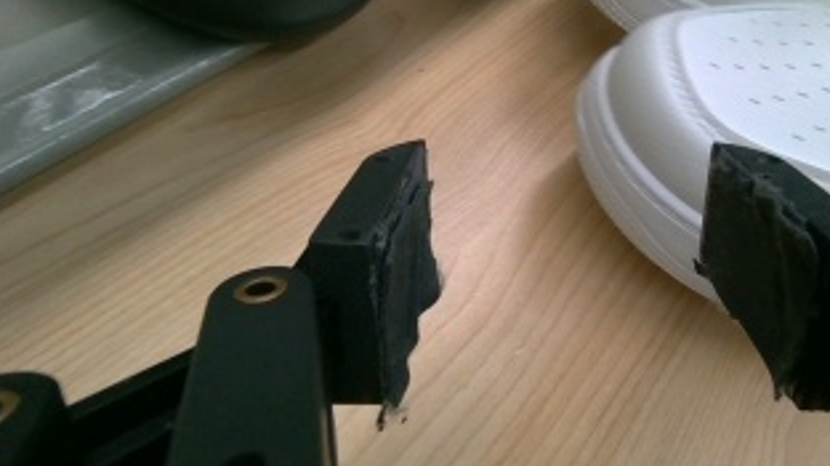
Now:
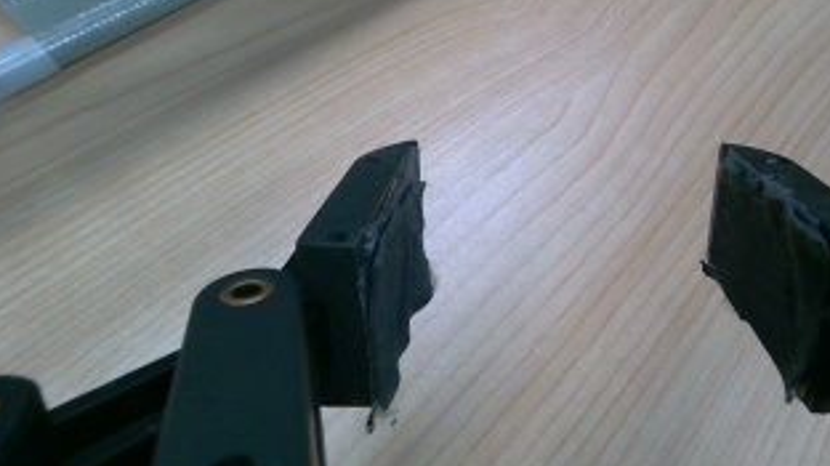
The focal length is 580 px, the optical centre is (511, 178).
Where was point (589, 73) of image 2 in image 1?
[479, 223]
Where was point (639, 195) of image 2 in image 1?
[526, 363]
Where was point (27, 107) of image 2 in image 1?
out of view
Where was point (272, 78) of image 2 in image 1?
[126, 256]
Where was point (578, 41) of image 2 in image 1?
[469, 187]
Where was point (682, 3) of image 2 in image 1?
hidden
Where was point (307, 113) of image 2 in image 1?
[162, 295]
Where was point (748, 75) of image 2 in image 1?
hidden
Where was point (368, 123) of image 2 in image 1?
hidden
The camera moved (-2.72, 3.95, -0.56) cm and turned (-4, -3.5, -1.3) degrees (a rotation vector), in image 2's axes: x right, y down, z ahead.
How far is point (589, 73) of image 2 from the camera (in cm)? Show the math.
In image 1: (479, 223)
Lens distortion: small
Without the rotation = (479, 223) rotated by (4, 3.5, 1.3) degrees = (514, 182)
Parallax in y = 182 - 73 = 109 px
Pixels from centre = 182 - 178 = 4 px
Depth = (focal length * move down - pixels from centre * move ahead) / parallax = (580 * 3.95 - 4 * (-0.56)) / 109 = (2291 - (-2.24)) / 109 = 2293.24 / 109 = 21.0 cm
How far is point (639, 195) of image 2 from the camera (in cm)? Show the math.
In image 1: (526, 363)
Lens distortion: small
Without the rotation = (526, 363) rotated by (4, 3.5, 1.3) degrees = (557, 320)
Parallax in y = 320 - 195 = 125 px
Pixels from centre = 320 - 178 = 142 px
Depth = (focal length * move down - pixels from centre * move ahead) / parallax = (580 * 3.95 - 142 * (-0.56)) / 125 = (2291 - (-79.52)) / 125 = 2370.52 / 125 = 19.0 cm
